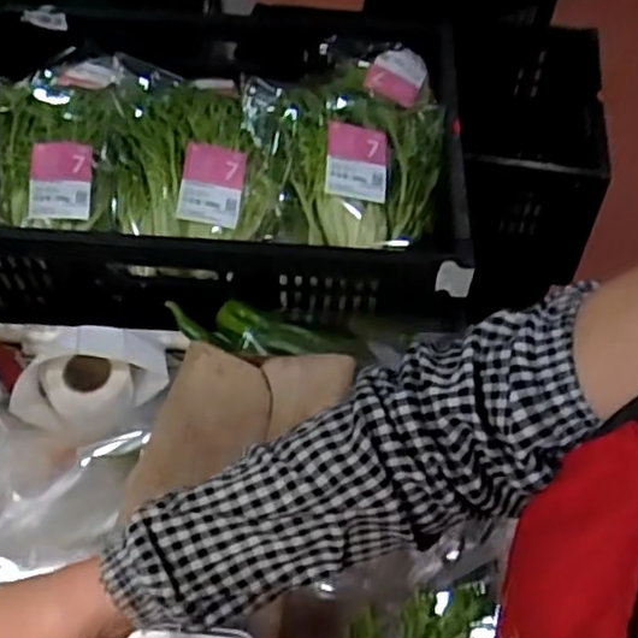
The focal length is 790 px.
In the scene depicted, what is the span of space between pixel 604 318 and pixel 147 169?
0.542m

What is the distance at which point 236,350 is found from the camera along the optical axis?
0.729 meters

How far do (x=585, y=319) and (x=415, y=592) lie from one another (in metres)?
0.318

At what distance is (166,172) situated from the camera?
786 millimetres

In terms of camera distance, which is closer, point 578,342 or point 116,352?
point 578,342

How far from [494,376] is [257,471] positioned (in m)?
0.137

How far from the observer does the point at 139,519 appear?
1.377 feet

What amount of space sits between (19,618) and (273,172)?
1.696ft

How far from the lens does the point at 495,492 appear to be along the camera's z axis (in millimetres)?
429

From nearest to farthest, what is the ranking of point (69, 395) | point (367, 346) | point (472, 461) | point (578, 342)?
point (578, 342) < point (472, 461) < point (69, 395) < point (367, 346)

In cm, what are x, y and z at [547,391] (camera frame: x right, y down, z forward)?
(10.8, 3.5, 38.2)

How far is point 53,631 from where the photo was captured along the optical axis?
0.407 m

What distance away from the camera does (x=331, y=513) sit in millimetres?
421

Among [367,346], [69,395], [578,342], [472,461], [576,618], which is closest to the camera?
[576,618]

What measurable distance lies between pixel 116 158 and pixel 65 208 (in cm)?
7.6

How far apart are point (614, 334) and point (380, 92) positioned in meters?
0.585

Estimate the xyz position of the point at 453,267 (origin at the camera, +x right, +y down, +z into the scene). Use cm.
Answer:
(12.2, -4.7, 73.2)

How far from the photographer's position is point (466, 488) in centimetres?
42.1

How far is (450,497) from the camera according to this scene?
1.397ft

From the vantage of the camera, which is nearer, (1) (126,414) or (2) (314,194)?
(1) (126,414)

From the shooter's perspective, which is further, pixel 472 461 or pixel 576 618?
pixel 472 461

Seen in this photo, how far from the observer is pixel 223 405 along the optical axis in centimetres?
67.8

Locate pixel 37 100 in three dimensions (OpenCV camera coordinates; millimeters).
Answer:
(-297, -231, 830)
